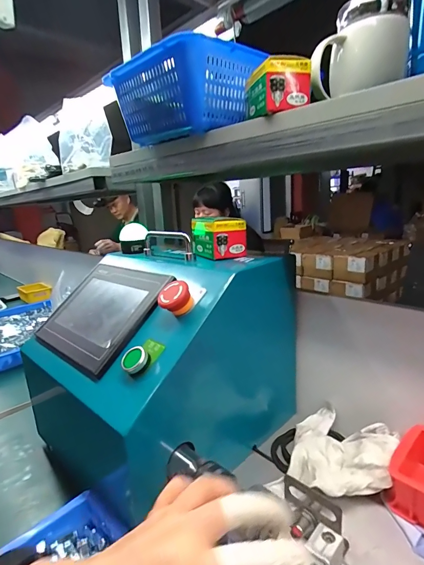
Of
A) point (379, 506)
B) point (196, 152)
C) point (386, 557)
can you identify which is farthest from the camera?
point (196, 152)

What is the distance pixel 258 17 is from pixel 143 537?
3.521ft

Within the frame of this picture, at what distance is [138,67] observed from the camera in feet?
1.410

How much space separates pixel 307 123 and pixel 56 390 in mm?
662

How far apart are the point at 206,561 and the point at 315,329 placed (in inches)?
13.60

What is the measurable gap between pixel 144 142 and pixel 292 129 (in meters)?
0.258

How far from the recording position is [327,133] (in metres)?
0.324

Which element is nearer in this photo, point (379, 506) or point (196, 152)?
point (379, 506)

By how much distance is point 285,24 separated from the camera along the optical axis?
3.042ft

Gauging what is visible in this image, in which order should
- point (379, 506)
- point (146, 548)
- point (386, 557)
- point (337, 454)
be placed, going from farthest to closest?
point (337, 454) → point (379, 506) → point (386, 557) → point (146, 548)

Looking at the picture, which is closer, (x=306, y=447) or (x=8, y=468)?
(x=306, y=447)

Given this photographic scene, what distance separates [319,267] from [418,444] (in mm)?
1798

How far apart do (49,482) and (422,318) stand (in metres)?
0.532

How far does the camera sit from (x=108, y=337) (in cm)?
40.2

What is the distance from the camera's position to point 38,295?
4.512 ft

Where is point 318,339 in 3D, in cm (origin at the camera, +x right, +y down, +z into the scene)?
(15.6, 8.4, 48.8)

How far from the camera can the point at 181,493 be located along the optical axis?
0.236m

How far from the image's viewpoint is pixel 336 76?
403 millimetres

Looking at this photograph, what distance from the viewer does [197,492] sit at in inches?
9.18

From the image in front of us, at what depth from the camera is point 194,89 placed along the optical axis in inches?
16.19

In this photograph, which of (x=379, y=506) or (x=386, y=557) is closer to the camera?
(x=386, y=557)

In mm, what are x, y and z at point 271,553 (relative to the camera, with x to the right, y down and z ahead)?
(36, 163, 200)

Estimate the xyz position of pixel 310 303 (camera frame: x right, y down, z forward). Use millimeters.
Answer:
(143, 31, 482)
